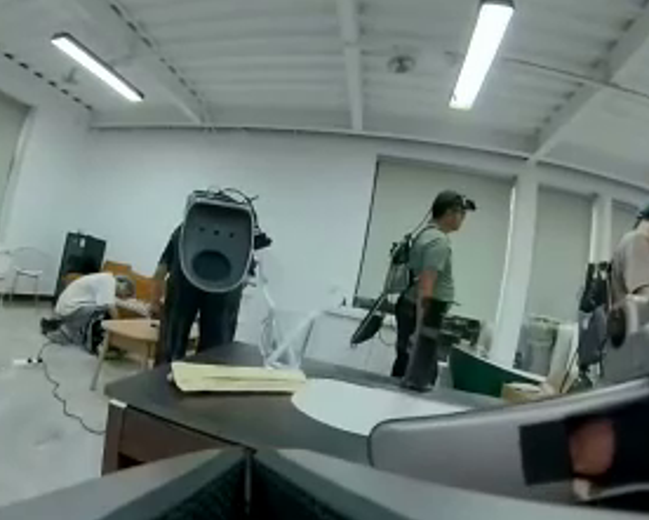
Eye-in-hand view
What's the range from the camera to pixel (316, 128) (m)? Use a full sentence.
Looking through the camera, pixel (316, 128) is about 3.91 m away.
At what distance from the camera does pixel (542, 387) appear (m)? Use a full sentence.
In this image, the depth of pixel (542, 387) is roughly 2.84 m.
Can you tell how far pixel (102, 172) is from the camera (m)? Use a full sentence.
In camera coordinates, pixel (102, 172) has a depth of 4.21 m.
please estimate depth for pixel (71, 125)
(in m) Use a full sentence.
Looking through the camera, pixel (71, 125) is about 3.94 m away.
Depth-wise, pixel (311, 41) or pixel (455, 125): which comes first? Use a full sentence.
Checking pixel (311, 41) against pixel (455, 125), the one with less depth is pixel (311, 41).
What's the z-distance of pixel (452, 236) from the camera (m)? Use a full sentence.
From the viewpoint of this photo, pixel (452, 236) is 3.98 m away.
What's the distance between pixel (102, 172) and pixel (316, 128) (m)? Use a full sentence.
The direct distance between pixel (102, 172) and pixel (316, 128) works out to 2.97 m.
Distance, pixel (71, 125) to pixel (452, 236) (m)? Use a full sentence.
The distance separating pixel (71, 125) and pixel (452, 236) is roughly 5.08 m.
